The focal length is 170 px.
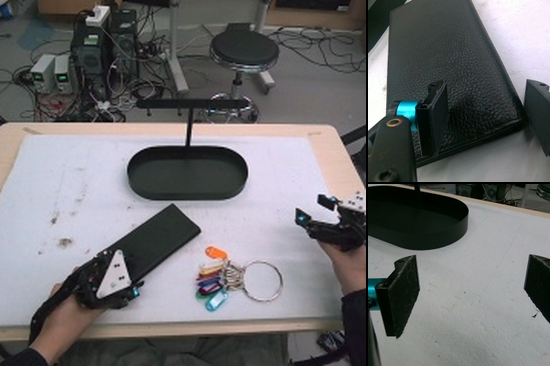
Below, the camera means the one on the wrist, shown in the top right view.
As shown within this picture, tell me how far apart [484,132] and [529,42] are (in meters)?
0.08

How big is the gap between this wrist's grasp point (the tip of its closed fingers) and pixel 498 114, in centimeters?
1.7

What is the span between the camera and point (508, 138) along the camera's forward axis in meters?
0.10

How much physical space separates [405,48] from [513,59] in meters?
0.10

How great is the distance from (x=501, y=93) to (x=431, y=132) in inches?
2.01

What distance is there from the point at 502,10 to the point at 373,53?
0.543 ft

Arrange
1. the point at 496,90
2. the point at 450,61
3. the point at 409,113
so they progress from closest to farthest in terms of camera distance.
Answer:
the point at 409,113, the point at 496,90, the point at 450,61

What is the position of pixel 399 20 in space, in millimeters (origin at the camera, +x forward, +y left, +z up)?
(193, 67, 80)

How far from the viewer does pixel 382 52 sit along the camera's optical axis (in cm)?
21.0

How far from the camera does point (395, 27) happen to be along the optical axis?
0.621 ft

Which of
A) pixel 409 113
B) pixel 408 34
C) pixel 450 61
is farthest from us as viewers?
pixel 408 34

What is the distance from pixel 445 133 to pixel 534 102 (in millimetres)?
52

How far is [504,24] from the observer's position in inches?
5.76

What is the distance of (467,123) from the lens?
10.3 cm

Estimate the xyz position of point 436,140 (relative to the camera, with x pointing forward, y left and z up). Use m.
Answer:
(0.079, 0.010, -0.024)

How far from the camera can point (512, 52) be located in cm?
12.9

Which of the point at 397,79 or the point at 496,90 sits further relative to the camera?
the point at 397,79

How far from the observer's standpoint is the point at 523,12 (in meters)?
0.14

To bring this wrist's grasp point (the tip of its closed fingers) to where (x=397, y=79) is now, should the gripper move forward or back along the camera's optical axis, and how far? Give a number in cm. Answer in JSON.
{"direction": "forward", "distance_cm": 3.3}

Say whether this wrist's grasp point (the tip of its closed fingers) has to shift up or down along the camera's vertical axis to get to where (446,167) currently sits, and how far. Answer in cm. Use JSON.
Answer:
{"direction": "down", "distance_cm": 4.4}

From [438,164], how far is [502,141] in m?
0.05

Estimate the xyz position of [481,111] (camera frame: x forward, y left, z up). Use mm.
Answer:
(103, -14, -13)

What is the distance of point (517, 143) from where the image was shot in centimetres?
9.9

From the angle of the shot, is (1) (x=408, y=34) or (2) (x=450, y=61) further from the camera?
(1) (x=408, y=34)

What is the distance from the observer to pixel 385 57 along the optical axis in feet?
0.66

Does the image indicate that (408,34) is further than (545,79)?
Yes

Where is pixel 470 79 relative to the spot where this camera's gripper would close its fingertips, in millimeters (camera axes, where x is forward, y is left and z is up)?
(4, 10, 15)
